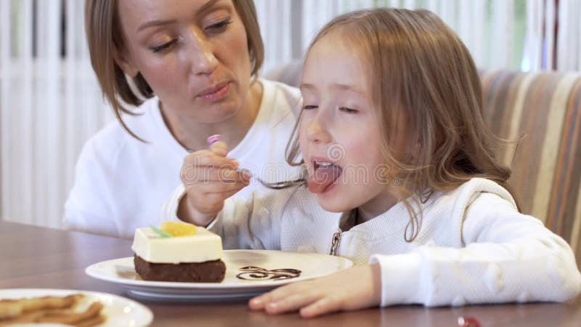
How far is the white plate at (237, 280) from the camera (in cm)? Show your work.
Endpoints: (84, 268), (344, 268)
Real size ≈ 22.3 cm
Size in the image = 344 − 84 = 260 px
Focal length ≈ 1210 px
Distance = focal length × real size / size in the image = 1210 × 22.3 / 260 = 103.8 cm
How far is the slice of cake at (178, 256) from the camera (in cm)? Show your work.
Endpoints: (132, 250), (223, 250)
Real size ≈ 7.7 cm
Size in the image = 223 − 132 = 91 px
Distance = focal length × real size / size in the image = 1210 × 7.7 / 91 = 102.4 cm
